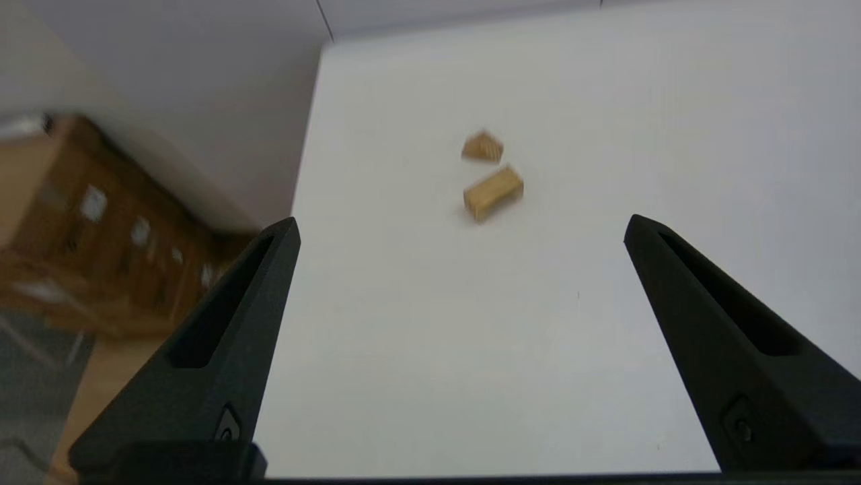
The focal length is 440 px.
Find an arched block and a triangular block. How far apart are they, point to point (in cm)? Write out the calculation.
Arched block: at (493, 192), depth ≈ 45.8 cm
Triangular block: at (483, 146), depth ≈ 51.1 cm
Difference across the image ≈ 6.2 cm
Depth difference = 51.1 − 45.8 = 5.3 cm
Total distance = √(difference across the image² + depth difference²) = √(6.2² + 5.3²) = 8.2 cm
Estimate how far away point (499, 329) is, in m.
0.423
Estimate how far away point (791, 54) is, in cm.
51.9
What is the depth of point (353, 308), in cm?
45.6
